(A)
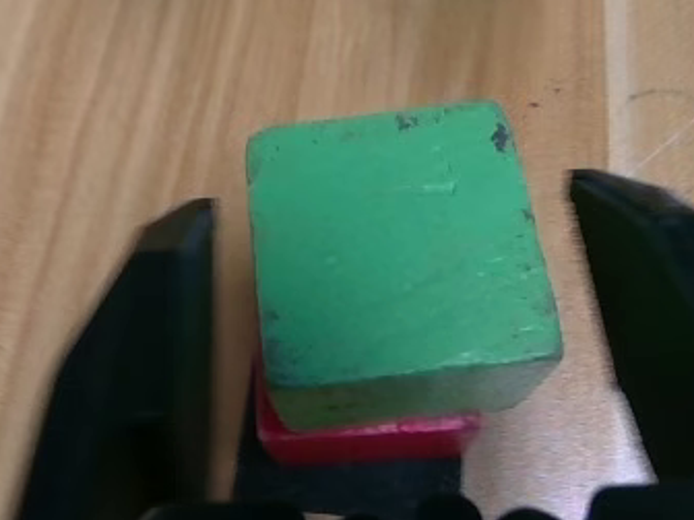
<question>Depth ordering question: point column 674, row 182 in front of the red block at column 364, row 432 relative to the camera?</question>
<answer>no</answer>
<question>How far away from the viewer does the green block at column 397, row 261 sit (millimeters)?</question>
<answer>127 mm</answer>
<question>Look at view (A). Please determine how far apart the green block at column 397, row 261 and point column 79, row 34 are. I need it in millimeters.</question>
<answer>140 mm</answer>
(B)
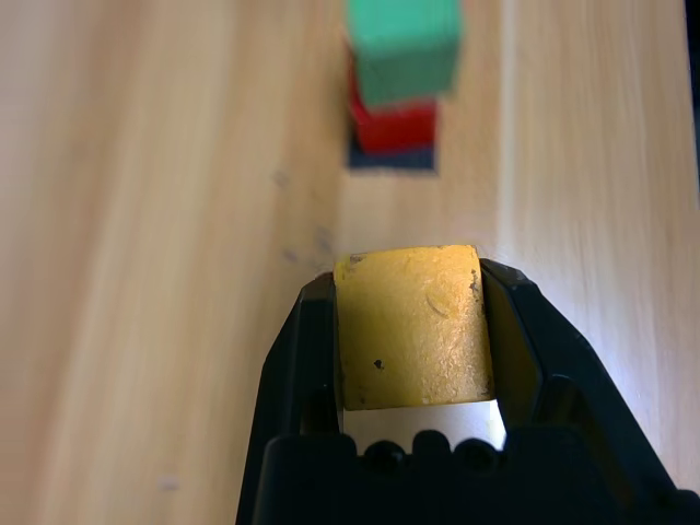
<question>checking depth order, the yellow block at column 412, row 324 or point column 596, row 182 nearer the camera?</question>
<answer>the yellow block at column 412, row 324</answer>
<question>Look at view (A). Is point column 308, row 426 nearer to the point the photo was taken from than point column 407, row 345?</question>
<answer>no</answer>
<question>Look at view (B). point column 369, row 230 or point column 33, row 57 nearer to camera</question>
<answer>point column 369, row 230</answer>
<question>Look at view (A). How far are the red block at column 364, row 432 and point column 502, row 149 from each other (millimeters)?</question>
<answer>58 mm</answer>
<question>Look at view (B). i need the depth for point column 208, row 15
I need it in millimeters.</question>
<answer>265 mm</answer>
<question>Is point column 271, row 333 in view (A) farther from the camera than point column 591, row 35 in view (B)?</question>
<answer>no</answer>
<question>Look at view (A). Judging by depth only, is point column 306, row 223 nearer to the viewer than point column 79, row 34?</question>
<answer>yes</answer>
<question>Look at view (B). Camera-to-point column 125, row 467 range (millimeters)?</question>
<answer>213 mm</answer>
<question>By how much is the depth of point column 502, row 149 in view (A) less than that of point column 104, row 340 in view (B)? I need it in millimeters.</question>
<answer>96 mm</answer>
